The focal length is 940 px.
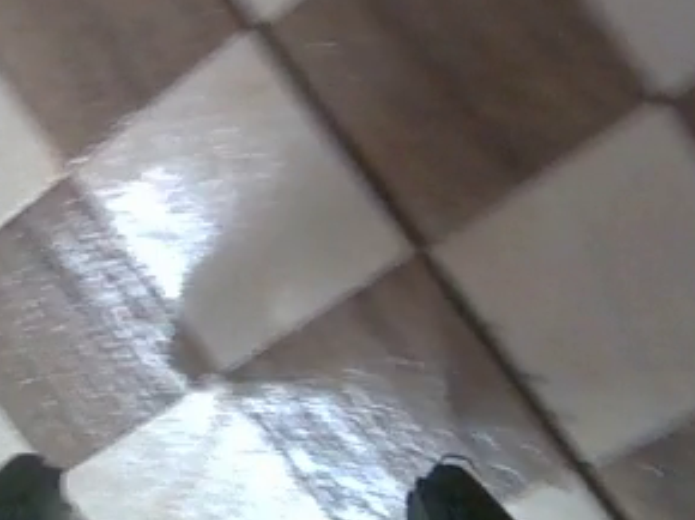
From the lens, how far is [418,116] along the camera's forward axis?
101 mm

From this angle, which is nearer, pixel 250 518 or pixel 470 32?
pixel 470 32

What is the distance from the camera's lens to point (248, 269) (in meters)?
0.110

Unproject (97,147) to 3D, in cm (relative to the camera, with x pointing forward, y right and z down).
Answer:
(10.8, -3.0, -1.3)

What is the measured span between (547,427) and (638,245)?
0.023m

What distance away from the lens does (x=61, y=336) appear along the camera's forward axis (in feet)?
0.384

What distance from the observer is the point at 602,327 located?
0.348 feet

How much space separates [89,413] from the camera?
12.0 centimetres

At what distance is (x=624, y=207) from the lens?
101 mm

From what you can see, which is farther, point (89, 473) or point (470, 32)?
point (89, 473)

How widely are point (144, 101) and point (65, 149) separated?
1.2 centimetres

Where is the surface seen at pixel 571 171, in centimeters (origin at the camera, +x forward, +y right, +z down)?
(10.1, 2.3, -0.9)

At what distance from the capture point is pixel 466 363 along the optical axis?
11.0 cm

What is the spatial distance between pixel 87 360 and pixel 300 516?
0.033 metres

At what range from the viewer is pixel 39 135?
0.357 feet

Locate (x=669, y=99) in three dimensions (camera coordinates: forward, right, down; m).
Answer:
(0.097, 0.032, -0.016)

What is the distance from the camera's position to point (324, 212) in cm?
10.6

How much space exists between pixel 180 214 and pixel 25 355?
0.030 m

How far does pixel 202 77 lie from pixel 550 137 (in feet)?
0.125

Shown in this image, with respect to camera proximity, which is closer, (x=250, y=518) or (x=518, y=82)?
(x=518, y=82)
